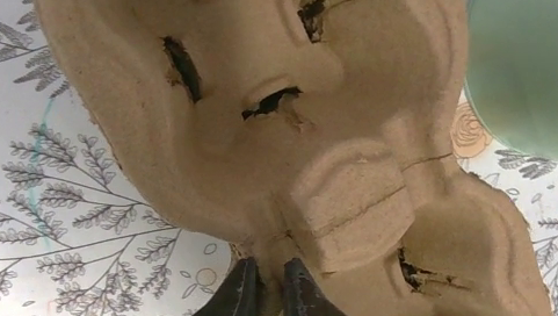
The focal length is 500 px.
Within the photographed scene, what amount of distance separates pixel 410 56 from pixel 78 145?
0.439ft

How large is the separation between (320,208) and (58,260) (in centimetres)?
13.3

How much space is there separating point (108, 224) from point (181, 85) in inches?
4.09

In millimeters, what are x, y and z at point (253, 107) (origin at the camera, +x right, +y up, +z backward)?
(-8, 16, -161)

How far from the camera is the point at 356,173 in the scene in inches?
5.58

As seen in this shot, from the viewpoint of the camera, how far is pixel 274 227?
5.54 inches

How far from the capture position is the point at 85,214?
0.210 metres

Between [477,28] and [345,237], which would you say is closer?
[345,237]

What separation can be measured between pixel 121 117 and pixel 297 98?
2.34 inches

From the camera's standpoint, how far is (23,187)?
0.203m

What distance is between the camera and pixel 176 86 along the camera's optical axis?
13.2 cm

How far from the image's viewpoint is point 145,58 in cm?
12.5

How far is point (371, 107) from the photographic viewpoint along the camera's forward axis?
15.5 centimetres

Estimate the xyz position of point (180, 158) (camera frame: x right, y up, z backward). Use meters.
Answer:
(-0.026, 0.000, -0.134)

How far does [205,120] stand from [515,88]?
0.405 feet

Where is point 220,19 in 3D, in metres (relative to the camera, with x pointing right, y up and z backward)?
(-0.018, 0.041, -0.156)

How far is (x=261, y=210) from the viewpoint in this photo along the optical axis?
0.458ft

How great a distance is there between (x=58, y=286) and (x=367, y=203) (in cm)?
14.6

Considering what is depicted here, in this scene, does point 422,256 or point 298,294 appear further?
point 422,256

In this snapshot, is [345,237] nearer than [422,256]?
Yes

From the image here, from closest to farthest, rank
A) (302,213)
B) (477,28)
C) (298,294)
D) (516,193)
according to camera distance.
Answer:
(298,294), (302,213), (477,28), (516,193)

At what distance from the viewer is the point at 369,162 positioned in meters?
0.143

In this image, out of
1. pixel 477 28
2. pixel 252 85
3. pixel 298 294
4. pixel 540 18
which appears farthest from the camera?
pixel 477 28
